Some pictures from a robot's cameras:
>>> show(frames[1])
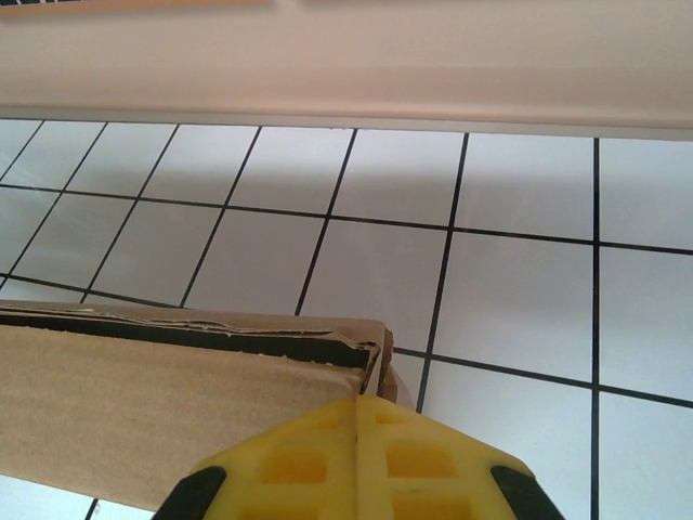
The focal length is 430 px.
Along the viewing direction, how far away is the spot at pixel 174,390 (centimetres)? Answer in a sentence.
The camera is separated from the spot at pixel 174,390 by 13.7 cm.
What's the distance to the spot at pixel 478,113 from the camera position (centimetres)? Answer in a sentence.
The camera depth at the spot at pixel 478,113 is 37.6 cm.
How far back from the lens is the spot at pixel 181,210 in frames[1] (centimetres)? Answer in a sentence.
The spot at pixel 181,210 in frames[1] has a depth from the camera of 39.6 cm.
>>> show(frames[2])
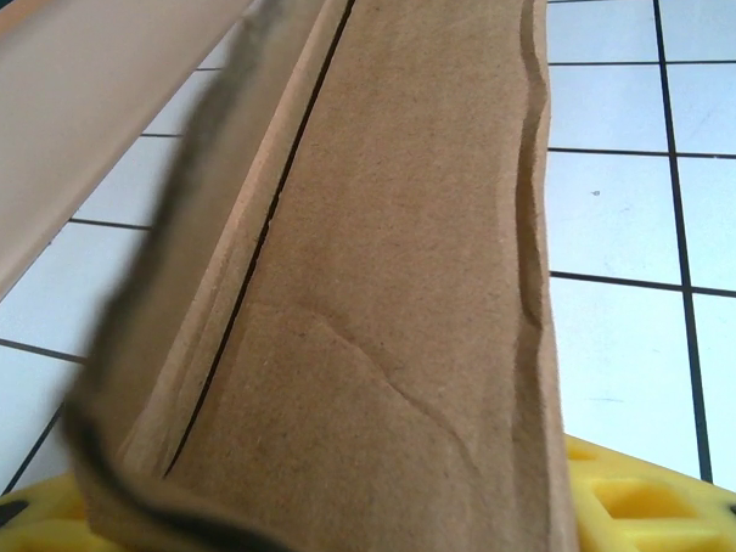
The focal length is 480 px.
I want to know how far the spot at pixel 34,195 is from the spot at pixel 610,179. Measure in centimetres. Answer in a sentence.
A string stretched from the spot at pixel 34,195 to the spot at pixel 610,179 would measure 40.2 cm.
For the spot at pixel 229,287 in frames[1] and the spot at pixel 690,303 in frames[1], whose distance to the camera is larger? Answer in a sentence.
When the spot at pixel 229,287 in frames[1] and the spot at pixel 690,303 in frames[1] are compared by camera distance, the farther is the spot at pixel 229,287 in frames[1].
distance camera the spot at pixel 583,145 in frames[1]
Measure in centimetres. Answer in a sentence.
Along the camera's viewing axis, the spot at pixel 583,145 in frames[1] is 33.4 cm out.
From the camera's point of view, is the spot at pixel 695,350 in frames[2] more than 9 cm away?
yes
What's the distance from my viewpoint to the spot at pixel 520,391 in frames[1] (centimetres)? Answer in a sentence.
The camera depth at the spot at pixel 520,391 in frames[1] is 26.1 cm.
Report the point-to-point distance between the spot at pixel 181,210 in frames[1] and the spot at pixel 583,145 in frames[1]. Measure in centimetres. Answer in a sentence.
From the spot at pixel 181,210 in frames[1] to the spot at pixel 583,145 in frames[1] it is 34.8 cm.
